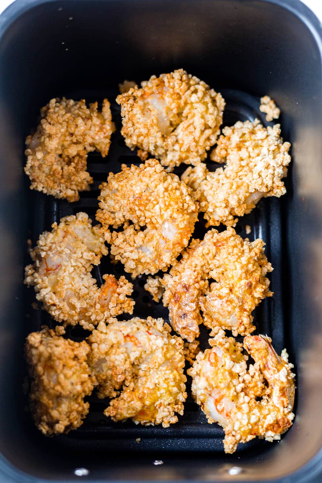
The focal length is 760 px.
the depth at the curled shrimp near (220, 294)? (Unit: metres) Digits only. 0.398
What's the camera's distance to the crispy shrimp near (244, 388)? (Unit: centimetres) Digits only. 39.0
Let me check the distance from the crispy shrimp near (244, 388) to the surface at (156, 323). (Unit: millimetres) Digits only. 57
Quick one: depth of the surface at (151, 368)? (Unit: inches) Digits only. 15.3
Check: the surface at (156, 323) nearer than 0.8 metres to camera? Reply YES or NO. YES
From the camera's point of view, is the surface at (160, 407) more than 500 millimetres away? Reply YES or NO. NO
